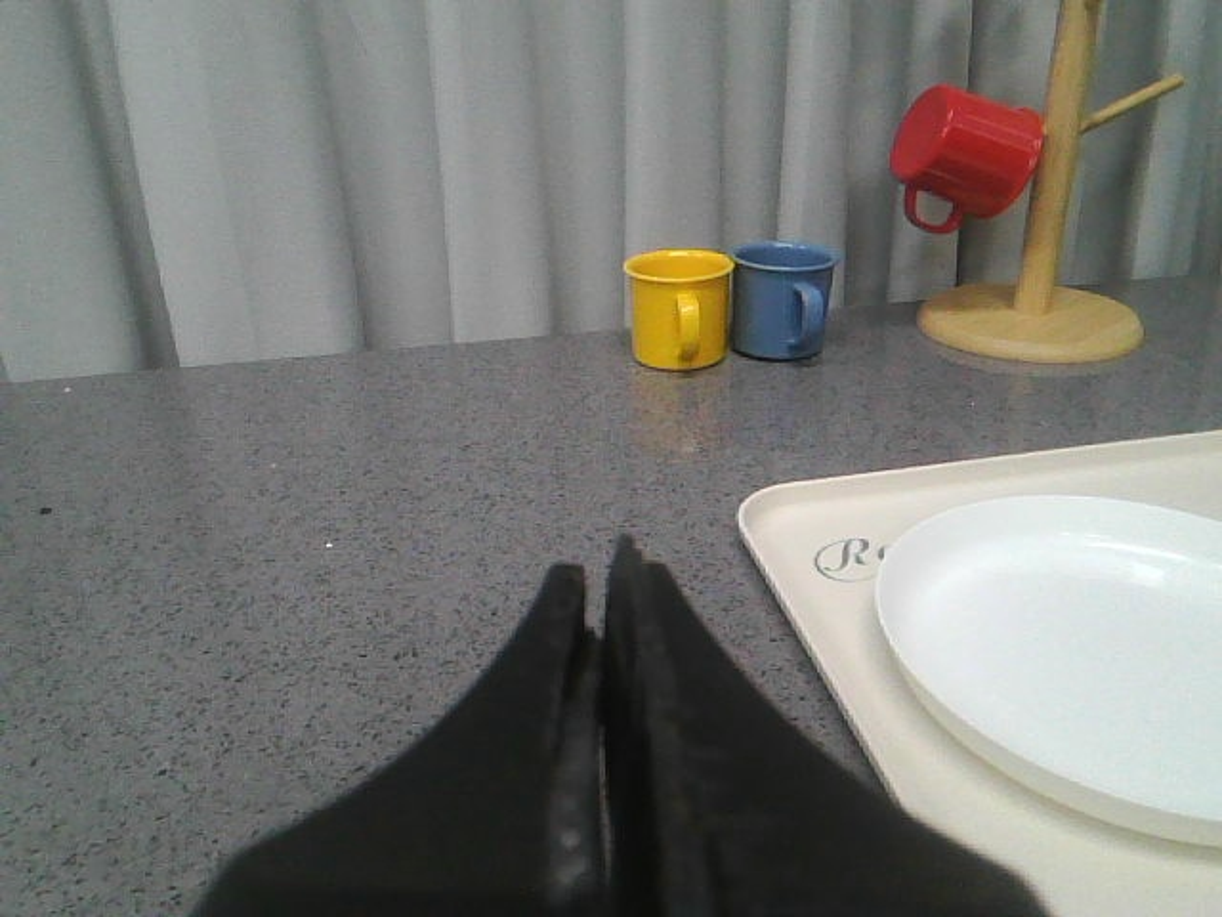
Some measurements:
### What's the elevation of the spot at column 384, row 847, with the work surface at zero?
18.8 centimetres

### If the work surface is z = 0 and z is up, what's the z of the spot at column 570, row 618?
17.5 centimetres

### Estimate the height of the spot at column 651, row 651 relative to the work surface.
17.8 centimetres

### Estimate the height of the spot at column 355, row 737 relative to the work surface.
0.0 centimetres

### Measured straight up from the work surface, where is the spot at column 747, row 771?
18.3 centimetres

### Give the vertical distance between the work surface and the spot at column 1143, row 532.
1.8 centimetres

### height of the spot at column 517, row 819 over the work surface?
18.6 centimetres

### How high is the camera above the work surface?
23.7 centimetres

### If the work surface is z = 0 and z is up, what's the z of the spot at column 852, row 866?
18.6 centimetres

